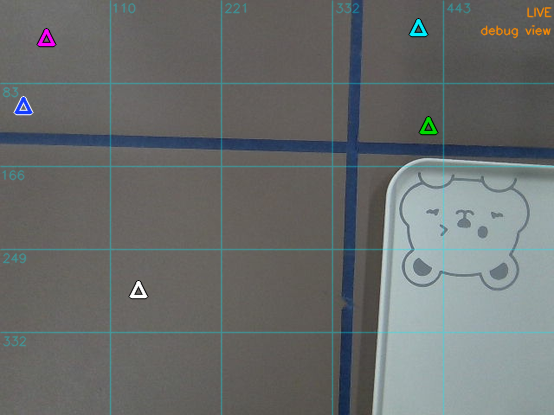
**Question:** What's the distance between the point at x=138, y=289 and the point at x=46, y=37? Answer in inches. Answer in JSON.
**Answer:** {"answer_in": 9.1}

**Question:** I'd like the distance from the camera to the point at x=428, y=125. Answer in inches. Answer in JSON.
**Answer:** {"answer_in": 13.7}

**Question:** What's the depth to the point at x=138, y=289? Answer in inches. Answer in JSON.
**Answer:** {"answer_in": 13.8}

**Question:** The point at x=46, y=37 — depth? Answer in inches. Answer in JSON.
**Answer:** {"answer_in": 13.6}

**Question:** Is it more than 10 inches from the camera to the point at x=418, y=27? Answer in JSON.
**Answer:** {"answer": true}

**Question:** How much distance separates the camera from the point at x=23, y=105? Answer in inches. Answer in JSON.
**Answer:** {"answer_in": 13.6}

